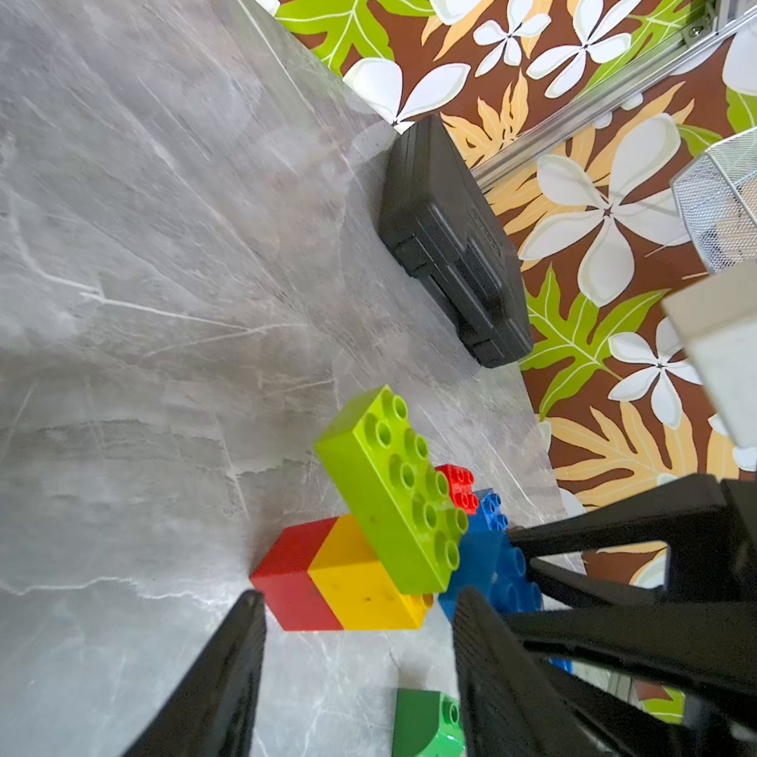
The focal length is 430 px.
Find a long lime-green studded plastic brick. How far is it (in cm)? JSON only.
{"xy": [372, 450], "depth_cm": 13.8}
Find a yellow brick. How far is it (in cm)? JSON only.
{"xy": [351, 579], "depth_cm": 16.4}
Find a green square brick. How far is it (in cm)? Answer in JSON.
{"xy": [427, 734], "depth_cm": 22.4}
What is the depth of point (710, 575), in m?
0.142
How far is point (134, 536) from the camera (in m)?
0.163
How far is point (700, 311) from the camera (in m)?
0.092
